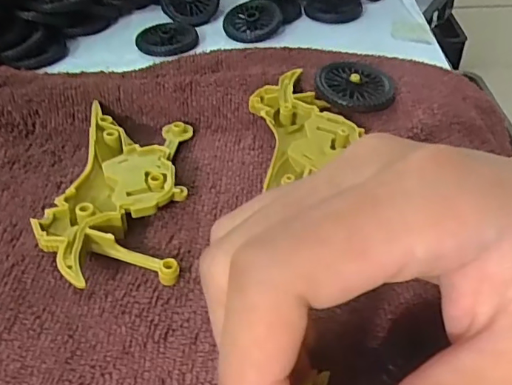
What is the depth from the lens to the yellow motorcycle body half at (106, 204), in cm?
20.0
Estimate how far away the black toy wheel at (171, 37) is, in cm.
31.6
